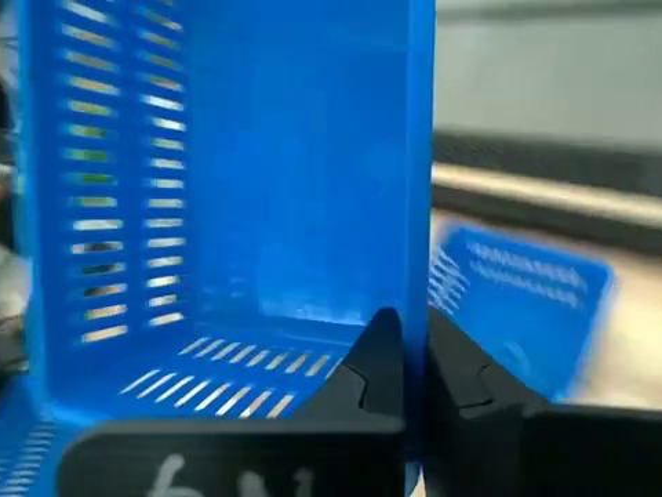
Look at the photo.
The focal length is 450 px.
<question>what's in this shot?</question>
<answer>A black gripper is at the wall of a blue slotted plastic basket, with another blue item on a pale surface behind it and blurry clutter on the left.</answer>
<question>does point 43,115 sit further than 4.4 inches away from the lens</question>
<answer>Yes.</answer>
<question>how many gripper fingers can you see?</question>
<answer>two</answer>
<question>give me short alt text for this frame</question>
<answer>Blue slotted plastic basket close up at a black gripper.</answer>
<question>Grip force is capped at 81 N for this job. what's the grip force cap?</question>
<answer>The grip force cap is 81 N.</answer>
